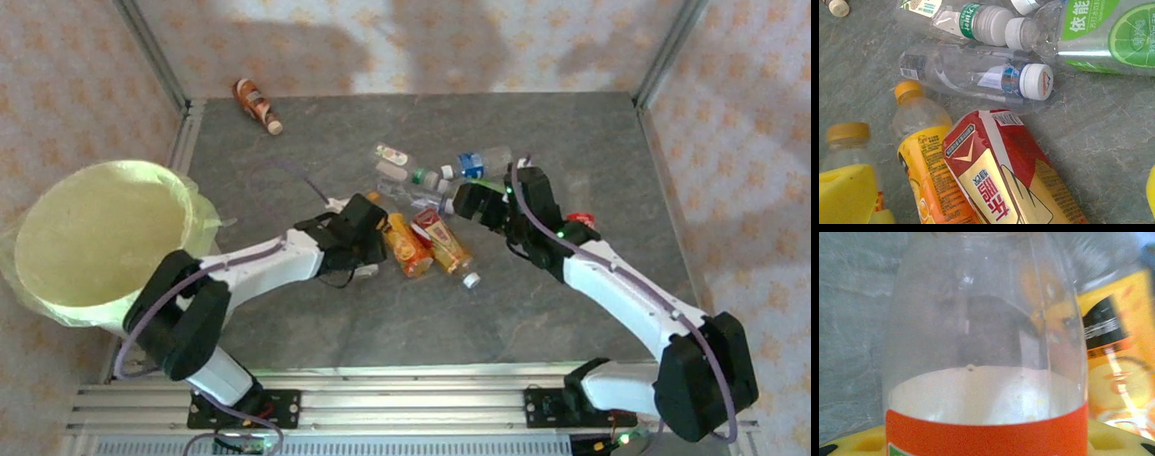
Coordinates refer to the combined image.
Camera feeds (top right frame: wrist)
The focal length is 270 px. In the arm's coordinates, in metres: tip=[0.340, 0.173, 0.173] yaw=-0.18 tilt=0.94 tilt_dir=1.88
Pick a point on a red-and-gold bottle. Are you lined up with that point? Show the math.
Red-and-gold bottle: at (1008, 187)
Going straight down, the gripper lands at: (1116, 172)
Gap right in the image ≈ -0.060 m
Gap up in the image ≈ -0.009 m
Image right, in the arm's axes = (cos(yaw), sin(yaw)) = (cos(-0.18), sin(-0.18)) = (0.984, -0.179)
Image up, in the arm's axes = (-sin(yaw), cos(yaw)) = (0.179, 0.984)
Move = gap right * image right + gap up * image up = -0.060 * (0.984, -0.179) + (-0.009) * (0.179, 0.984) = (-0.061, 0.002) m
Target = tip + move = (0.340, 0.173) + (-0.061, 0.002) = (0.279, 0.175) m
Length of the move = sqrt((-0.061)^2 + 0.002^2) = 0.061 m
Lined up (within 0.02 m)? 0.061 >= 0.02, so no
